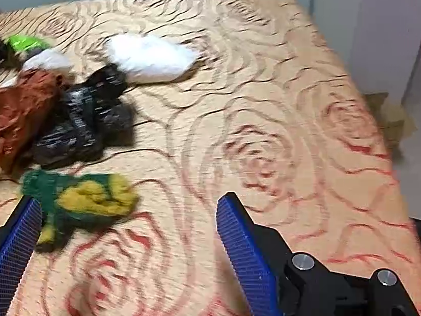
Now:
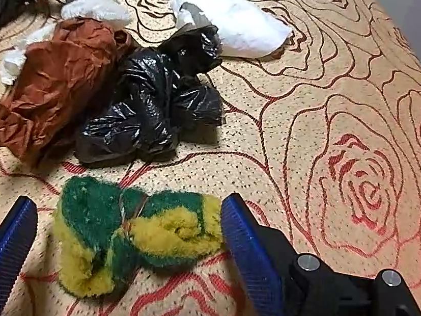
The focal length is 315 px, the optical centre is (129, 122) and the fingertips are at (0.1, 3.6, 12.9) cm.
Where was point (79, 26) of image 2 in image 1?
[32, 75]
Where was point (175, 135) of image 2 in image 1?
[99, 141]
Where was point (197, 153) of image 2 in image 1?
[119, 152]
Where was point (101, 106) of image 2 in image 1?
[50, 127]
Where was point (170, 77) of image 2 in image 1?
[92, 102]
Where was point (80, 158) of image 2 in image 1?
[39, 163]
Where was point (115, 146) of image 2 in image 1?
[58, 150]
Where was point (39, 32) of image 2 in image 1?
[8, 82]
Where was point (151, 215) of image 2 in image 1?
[70, 186]
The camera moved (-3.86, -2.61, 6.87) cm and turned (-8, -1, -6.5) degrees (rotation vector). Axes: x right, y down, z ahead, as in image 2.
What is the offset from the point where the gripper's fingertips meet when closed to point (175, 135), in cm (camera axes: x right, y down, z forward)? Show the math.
In image 1: (99, 141)
Lens distortion: small
Without the rotation = (99, 141) rotated by (8, 1, 6.5) degrees = (105, 94)
Disparity in x = 105 − 175 = -70 px
Pixels from centre = 105 − 129 = -24 px
Depth = (focal length × move right − pixels from centre × move ahead) / disparity = (315 × (-3.86) − (-24) × 6.87) / (-70) = (-1215.9 − (-164.88)) / (-70) = -1051.02 / (-70) = 15.0 cm
Right of the camera = (x − centre x) × depth / focal length = (175 − 129) × 15.0 / 315 = 2.2 cm
Down from the camera = (y − centre y) × depth / focal length = (135 − 122) × 15.0 / 315 = 0.6 cm
Offset = (right, down, depth) − fingertips = (2.2, 0.6, 15.0) − (0.1, 3.6, 12.9) = (2.1, -3.0, 2.1) cm
If I closed now, would that point be between the fingertips? no
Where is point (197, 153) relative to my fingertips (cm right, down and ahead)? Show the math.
In image 1: (119, 152)
Lens distortion: small
Without the rotation = (119, 152) rotated by (8, 1, 6.5) degrees = (124, 107)
Disparity in x = 124 − 197 = -73 px
Pixels from centre = 124 − 129 = -5 px
Depth = (focal length × move right − pixels from centre × move ahead) / disparity = (315 × (-3.86) − (-5) × 6.87) / (-73) = (-1215.9 − (-34.35)) / (-73) = -1181.55 / (-73) = 16.2 cm
Right of the camera = (x − centre x) × depth / focal length = (197 − 129) × 16.2 / 315 = 3.5 cm
Down from the camera = (y − centre y) × depth / focal length = (153 − 122) × 16.2 / 315 = 1.6 cm
Offset = (right, down, depth) − fingertips = (3.5, 1.6, 16.2) − (0.1, 3.6, 12.9) = (3.4, -2.0, 3.3) cm
If I closed now, would that point be between the fingertips? no
